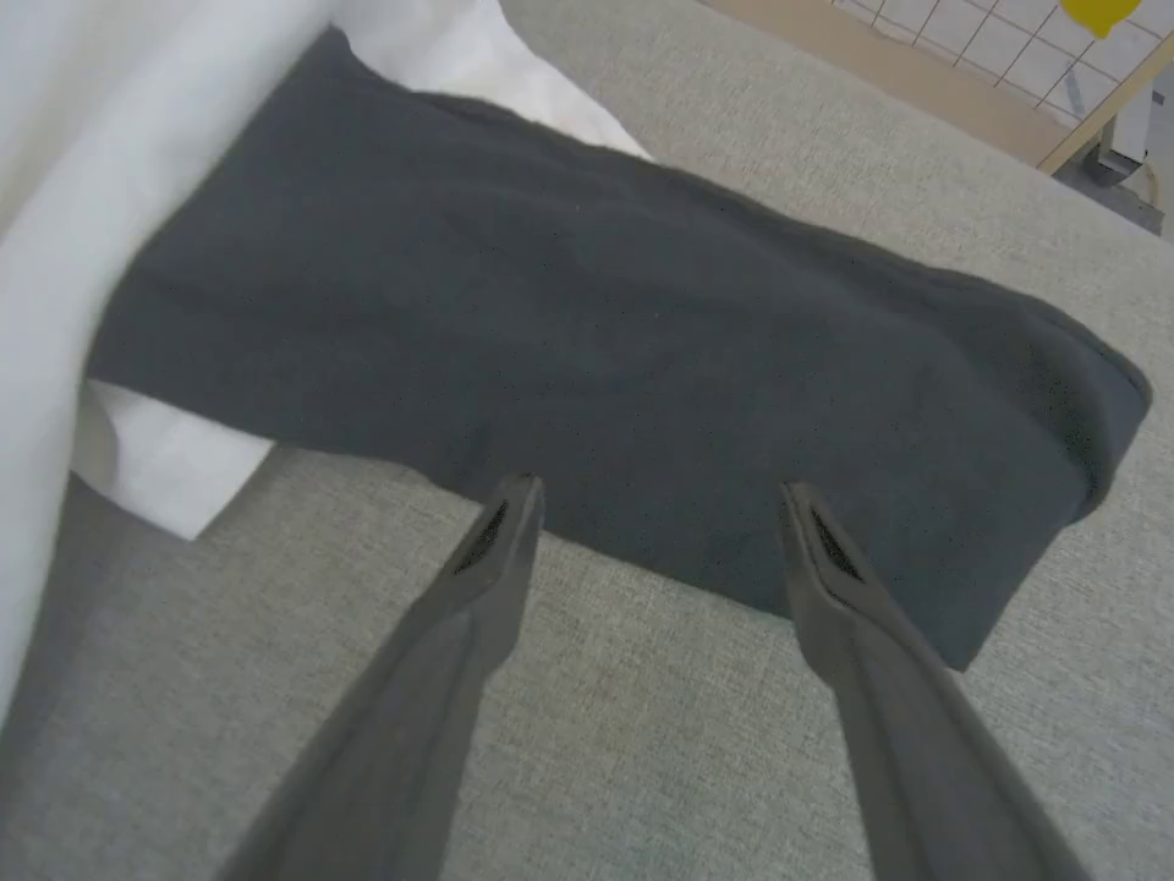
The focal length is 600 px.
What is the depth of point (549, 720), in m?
0.131
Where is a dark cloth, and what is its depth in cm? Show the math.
Pixel: (442, 291)
Endpoints: (193, 196), (1060, 527)
Size in pixels = √((1060 − 193)² + (527 − 196)²) = 928 px
Physical size ≈ 25.1 cm
Distance from the camera = focal length × physical size / size in pixels = 600 × 25.1 / 928 = 16.2 cm
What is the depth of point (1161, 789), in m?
0.142
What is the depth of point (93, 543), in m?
0.131
